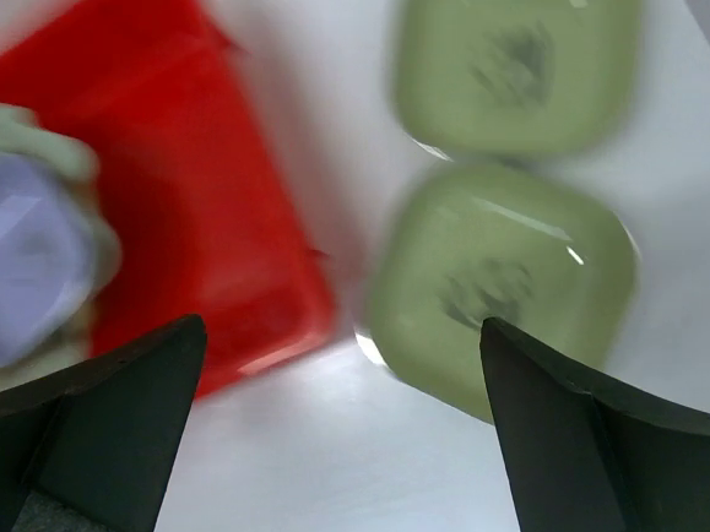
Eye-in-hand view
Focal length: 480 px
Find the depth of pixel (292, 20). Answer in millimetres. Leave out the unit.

391

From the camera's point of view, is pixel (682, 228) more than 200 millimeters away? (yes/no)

Yes.

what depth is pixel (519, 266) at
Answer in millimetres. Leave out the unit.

318

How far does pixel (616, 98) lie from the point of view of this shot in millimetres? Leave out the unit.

309

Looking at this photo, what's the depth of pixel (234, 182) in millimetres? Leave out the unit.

385

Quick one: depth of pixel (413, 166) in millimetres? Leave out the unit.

349

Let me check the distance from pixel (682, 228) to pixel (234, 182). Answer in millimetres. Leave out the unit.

317

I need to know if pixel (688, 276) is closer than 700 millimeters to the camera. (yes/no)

Yes.

